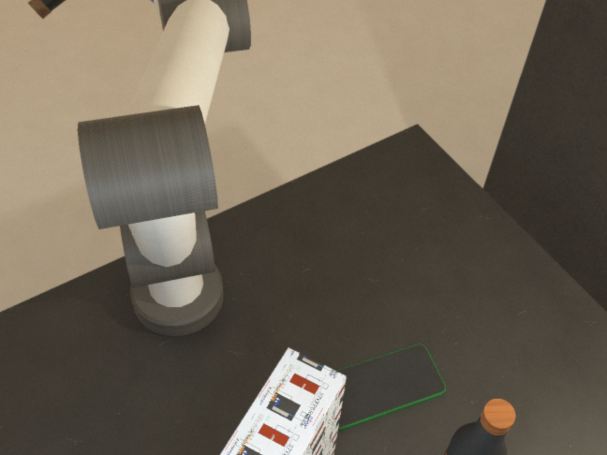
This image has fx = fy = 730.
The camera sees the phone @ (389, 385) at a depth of 943mm.
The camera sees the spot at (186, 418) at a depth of 919mm.
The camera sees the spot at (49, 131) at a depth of 2091mm.
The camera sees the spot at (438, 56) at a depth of 2351mm.
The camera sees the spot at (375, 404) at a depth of 926mm.
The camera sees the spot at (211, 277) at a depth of 1007mm.
